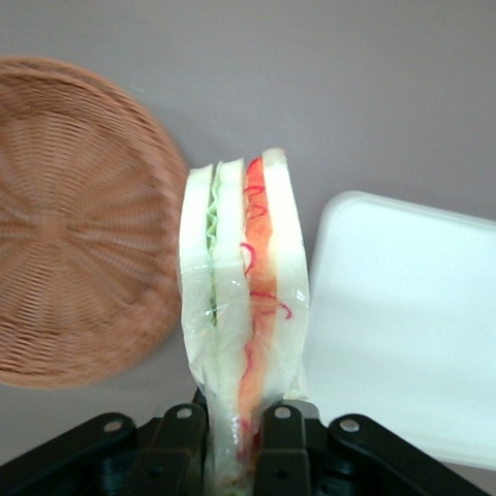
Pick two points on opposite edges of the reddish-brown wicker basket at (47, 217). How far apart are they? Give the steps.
True size ≈ 28.4 cm
Edges: (64, 64), (64, 385)
Apparent size = 385 − 64 = 321 px
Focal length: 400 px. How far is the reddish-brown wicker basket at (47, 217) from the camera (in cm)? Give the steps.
Distance from the camera = focal length × true size ÷ apparent size = 400 × 28.4 ÷ 321 = 35.4 cm
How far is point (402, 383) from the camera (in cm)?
43.7
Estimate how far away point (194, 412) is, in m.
0.12
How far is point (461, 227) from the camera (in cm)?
41.9
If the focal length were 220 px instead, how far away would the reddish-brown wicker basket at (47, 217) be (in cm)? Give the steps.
Distance from the camera = focal length × true size ÷ apparent size = 220 × 28.4 ÷ 321 = 19.5 cm
